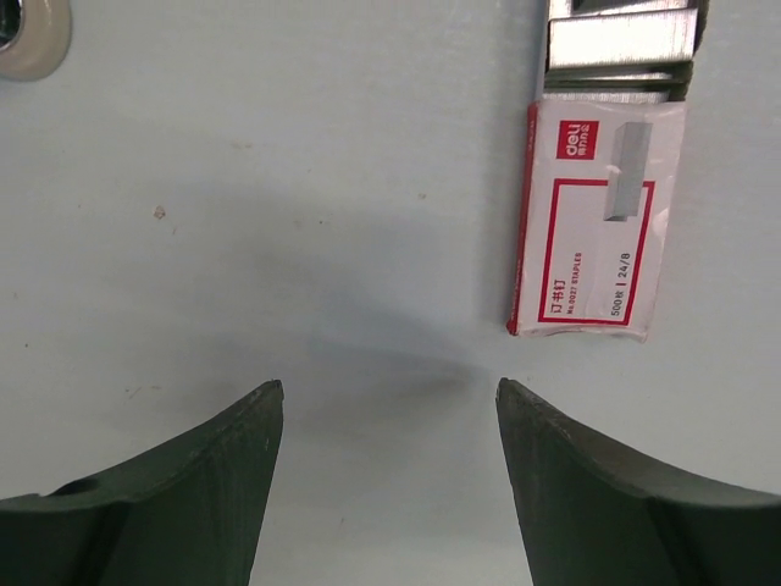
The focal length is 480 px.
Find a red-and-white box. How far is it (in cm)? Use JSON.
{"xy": [601, 159], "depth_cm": 12.5}
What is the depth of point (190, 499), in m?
0.09
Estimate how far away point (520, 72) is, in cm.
13.1
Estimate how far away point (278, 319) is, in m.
0.17
